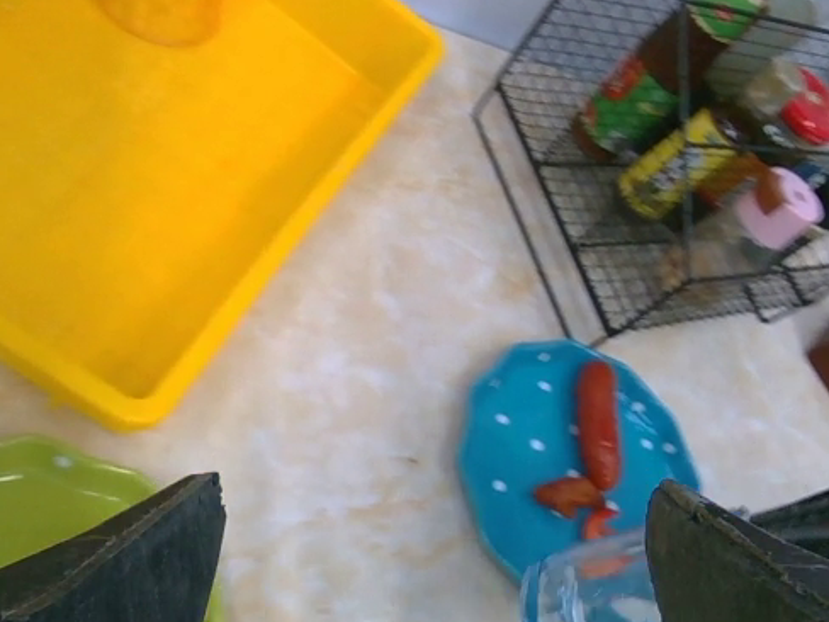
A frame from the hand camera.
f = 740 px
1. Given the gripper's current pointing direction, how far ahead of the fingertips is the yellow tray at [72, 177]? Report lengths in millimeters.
288 mm.
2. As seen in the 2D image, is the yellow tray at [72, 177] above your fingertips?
Yes.
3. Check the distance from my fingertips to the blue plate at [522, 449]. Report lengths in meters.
0.342 m.
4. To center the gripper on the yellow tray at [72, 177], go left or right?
Left.
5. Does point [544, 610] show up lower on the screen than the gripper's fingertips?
Yes.
